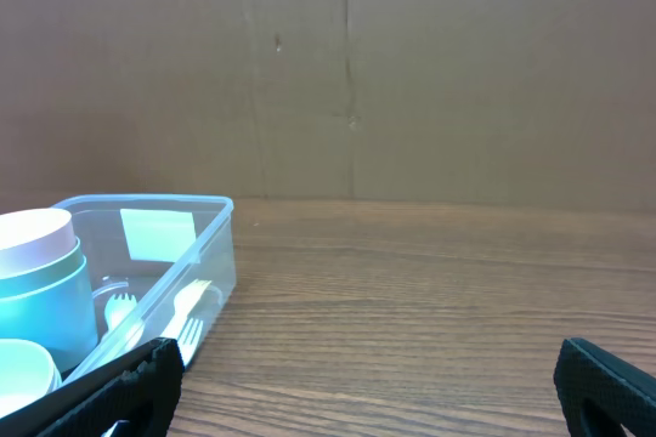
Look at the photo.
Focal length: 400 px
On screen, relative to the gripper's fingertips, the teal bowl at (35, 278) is higher.
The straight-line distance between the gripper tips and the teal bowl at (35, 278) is 30 centimeters.
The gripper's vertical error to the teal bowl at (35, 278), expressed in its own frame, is 9 centimeters down.
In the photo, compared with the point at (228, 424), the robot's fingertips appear higher.
